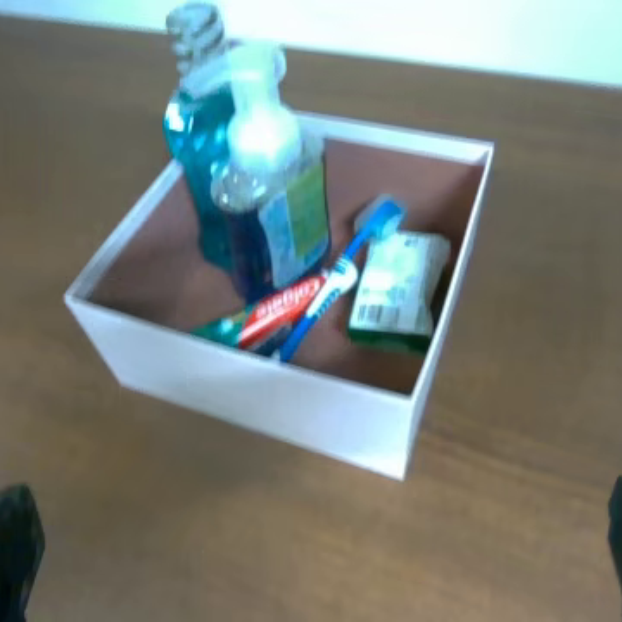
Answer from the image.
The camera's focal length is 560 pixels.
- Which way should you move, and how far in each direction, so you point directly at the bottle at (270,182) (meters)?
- Left 0.025 metres / up 0.003 metres.
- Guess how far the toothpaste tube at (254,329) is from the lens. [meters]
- 0.375 metres.
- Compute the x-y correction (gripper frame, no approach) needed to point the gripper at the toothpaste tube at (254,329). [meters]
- Left 0.038 metres / down 0.096 metres.
